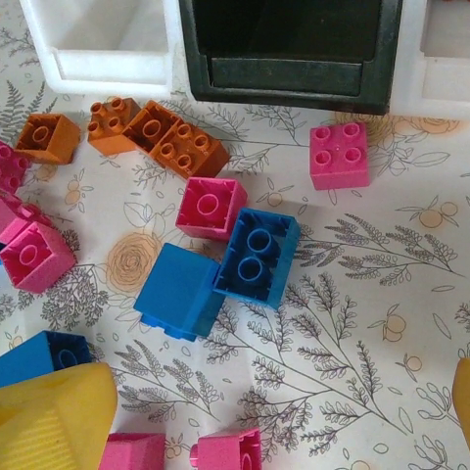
Which edge of the image, right or left, should be trimmed inward to remove the magenta brick @ (212, 201) while keeping the diamond-turned brown-orange lego @ (49, 137)?
Answer:
Right
If I want to set a napkin beside the magenta brick @ (212, 201) on the side away from the diamond-turned brown-orange lego @ (49, 137), which side of the magenta brick @ (212, 201) is that in the image, right or left?
Answer:
Right
